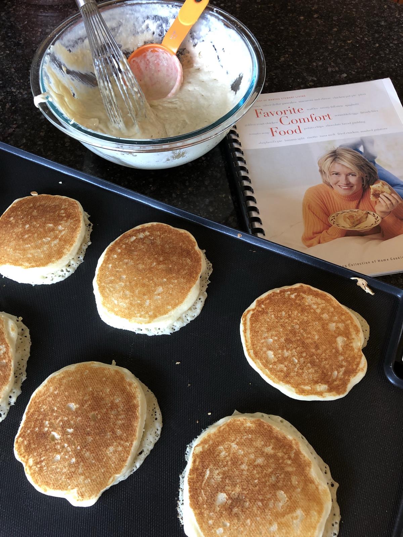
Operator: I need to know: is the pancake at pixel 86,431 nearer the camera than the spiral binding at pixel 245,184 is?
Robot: Yes
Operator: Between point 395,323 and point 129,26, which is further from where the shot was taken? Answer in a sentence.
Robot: Ranking point 129,26 and point 395,323 by depth, the farther comes out as point 129,26.
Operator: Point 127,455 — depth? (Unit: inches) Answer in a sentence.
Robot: The estimated depth of point 127,455 from the camera is 13.4 inches.
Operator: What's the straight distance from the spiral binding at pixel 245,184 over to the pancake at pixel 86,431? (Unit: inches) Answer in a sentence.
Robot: The straight-line distance between the spiral binding at pixel 245,184 and the pancake at pixel 86,431 is 10.1 inches.
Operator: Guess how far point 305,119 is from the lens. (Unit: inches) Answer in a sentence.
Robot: The camera is separated from point 305,119 by 20.1 inches.
